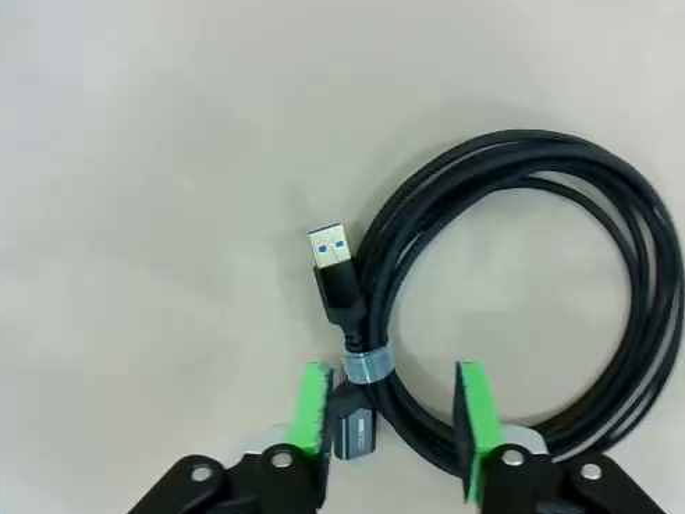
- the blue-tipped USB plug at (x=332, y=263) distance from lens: 17.3cm.
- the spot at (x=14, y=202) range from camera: 17.8cm.
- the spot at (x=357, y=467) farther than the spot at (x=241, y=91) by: 3.4cm.
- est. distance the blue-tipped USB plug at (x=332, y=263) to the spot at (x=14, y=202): 13.5cm.
